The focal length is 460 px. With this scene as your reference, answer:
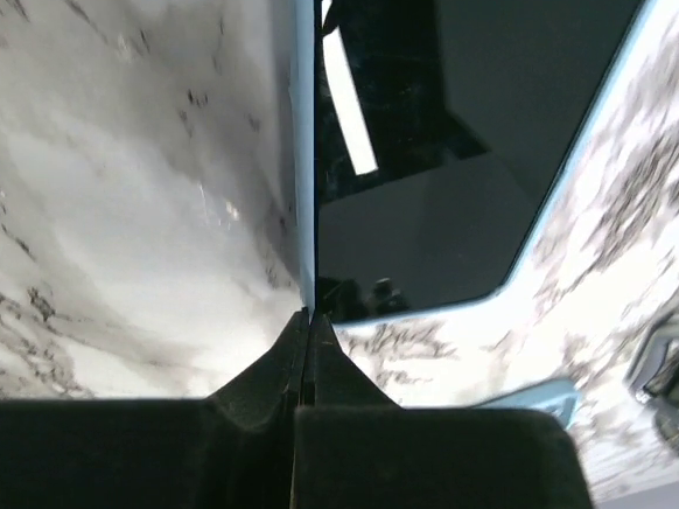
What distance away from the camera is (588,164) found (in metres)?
0.14

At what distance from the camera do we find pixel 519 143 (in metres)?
0.12

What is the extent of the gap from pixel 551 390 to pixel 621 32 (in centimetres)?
22.0

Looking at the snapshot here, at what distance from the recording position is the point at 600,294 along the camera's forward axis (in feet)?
0.68

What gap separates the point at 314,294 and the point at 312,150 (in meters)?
0.06

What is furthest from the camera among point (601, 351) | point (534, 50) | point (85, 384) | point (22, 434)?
point (601, 351)

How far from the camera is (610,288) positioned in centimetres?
20.6

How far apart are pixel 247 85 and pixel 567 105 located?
3.20 inches

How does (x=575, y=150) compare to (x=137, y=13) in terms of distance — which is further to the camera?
(x=575, y=150)

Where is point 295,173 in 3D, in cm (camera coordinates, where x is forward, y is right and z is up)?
(12.0, -1.1, 2.1)

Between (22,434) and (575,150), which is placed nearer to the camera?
(22,434)

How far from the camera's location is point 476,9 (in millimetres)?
95

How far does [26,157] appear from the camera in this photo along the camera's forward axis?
10.3 centimetres

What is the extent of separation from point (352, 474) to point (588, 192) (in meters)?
0.15

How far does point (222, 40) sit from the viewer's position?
9.4cm

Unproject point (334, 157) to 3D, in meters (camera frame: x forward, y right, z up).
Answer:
(0.115, -0.001, 0.024)

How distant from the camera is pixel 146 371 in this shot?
17.7 cm

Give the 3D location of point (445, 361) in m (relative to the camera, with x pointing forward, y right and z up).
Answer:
(0.225, 0.052, -0.053)

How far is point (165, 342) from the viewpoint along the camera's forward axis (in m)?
0.17

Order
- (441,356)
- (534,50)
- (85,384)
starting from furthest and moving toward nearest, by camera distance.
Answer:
1. (441,356)
2. (85,384)
3. (534,50)

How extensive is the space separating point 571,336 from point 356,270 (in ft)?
0.48

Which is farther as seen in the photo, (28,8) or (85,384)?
(85,384)

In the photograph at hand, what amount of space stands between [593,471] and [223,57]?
601 millimetres
